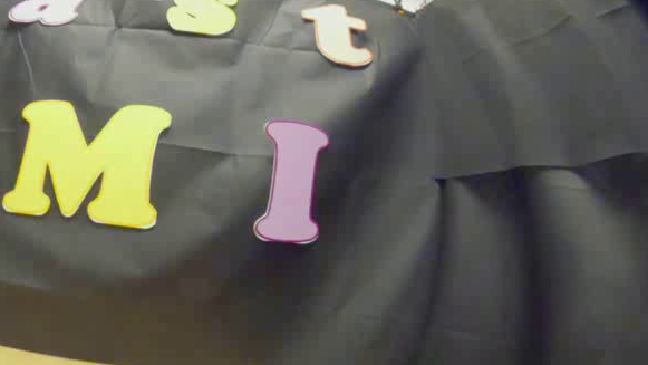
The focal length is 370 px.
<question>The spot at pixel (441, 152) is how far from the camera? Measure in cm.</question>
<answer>Estimated at 96.1 cm.</answer>
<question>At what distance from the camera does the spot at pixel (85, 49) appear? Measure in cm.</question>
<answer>It's roughly 73.1 cm from the lens.</answer>
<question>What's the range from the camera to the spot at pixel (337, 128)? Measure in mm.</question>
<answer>It's 906 mm away.</answer>
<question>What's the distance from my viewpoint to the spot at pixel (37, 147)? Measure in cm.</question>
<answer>Its depth is about 61.3 cm.</answer>
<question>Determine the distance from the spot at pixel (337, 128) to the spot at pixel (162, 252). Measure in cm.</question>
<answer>My estimate is 54.1 cm.</answer>
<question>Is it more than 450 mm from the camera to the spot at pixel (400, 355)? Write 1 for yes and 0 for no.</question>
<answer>1</answer>
